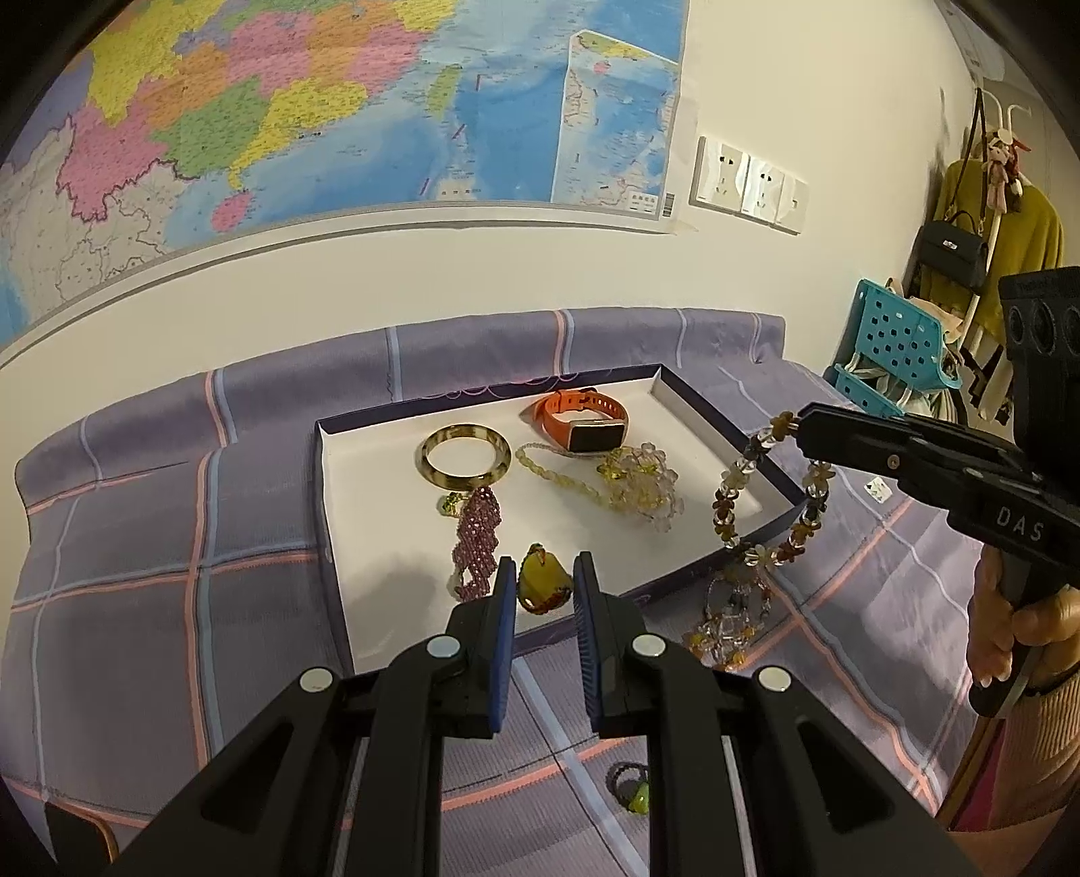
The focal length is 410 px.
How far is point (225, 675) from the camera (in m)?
0.14
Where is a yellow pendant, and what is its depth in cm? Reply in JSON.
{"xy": [545, 585], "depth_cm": 11.9}
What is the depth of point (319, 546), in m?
0.19
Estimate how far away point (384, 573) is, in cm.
21.1
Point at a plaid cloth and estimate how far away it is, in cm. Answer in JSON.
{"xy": [196, 543], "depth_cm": 19.6}
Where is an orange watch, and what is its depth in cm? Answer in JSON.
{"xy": [579, 436], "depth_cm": 29.4}
